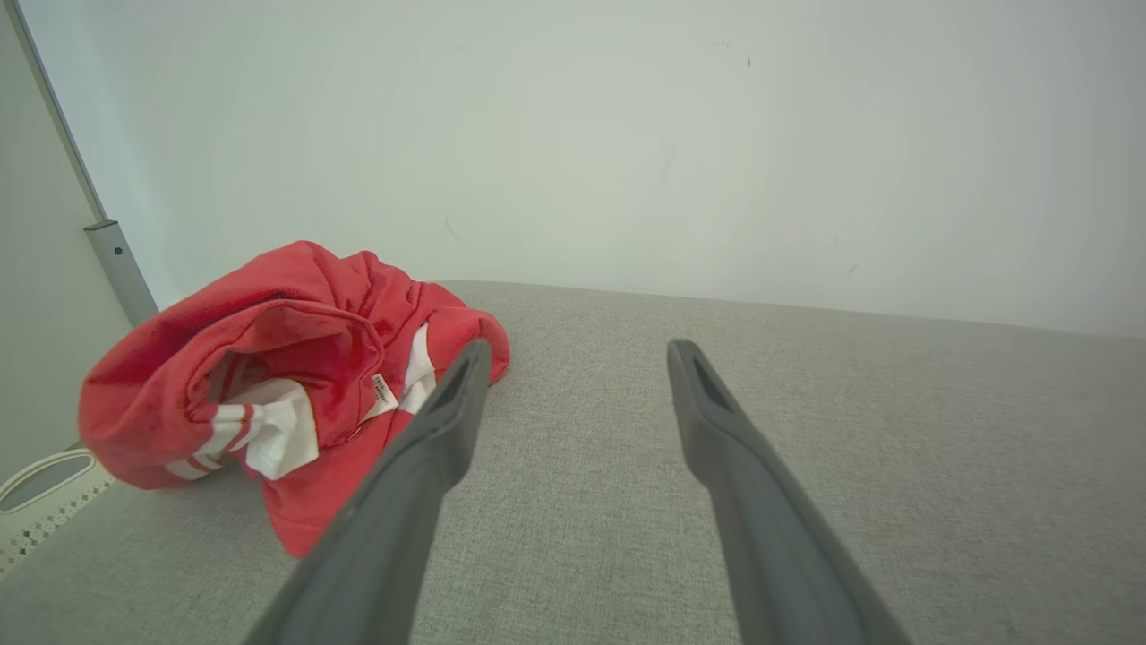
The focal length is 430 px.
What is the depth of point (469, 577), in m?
0.203
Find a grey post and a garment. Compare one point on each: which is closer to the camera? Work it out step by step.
Grey post: at (120, 268), depth ≈ 65.3 cm
Garment: at (278, 376), depth ≈ 21.7 cm
Depths: 21.7 < 65.3
Closer to the camera: garment
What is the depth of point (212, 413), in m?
0.164
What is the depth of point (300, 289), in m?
0.212
